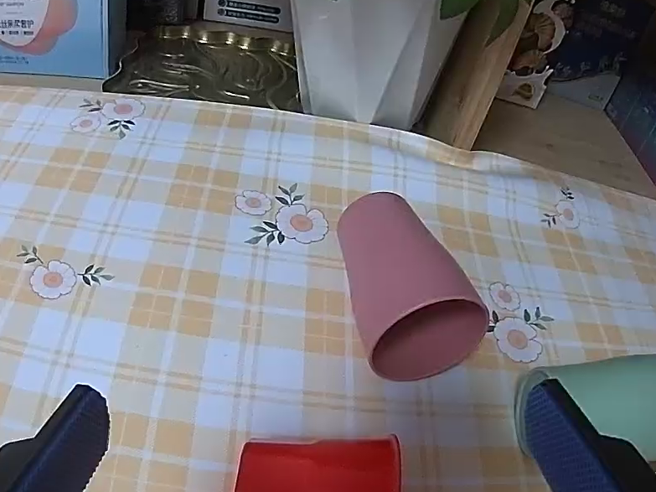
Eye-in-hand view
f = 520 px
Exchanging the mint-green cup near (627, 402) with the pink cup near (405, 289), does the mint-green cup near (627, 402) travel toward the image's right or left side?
left
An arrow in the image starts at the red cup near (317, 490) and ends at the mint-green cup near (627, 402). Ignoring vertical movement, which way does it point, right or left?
right
